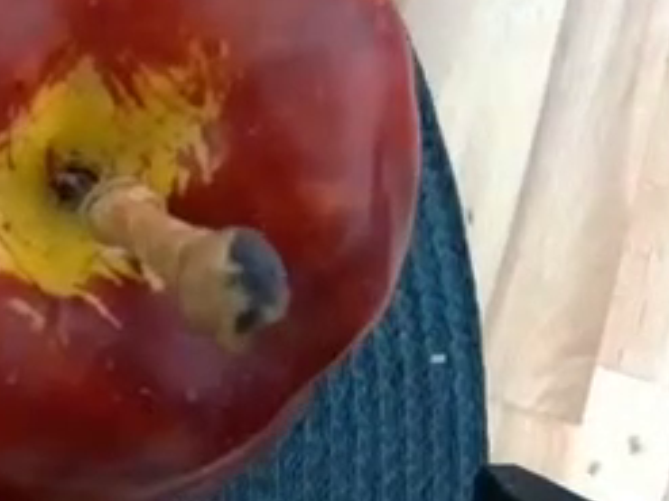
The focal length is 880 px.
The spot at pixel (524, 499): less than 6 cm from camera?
no
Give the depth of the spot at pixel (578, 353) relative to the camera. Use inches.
7.2 in
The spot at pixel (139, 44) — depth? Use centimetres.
7.2 cm
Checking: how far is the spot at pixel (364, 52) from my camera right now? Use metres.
0.079 m
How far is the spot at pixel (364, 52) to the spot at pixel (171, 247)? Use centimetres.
2.4 cm
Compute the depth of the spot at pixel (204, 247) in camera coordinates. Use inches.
2.7 in
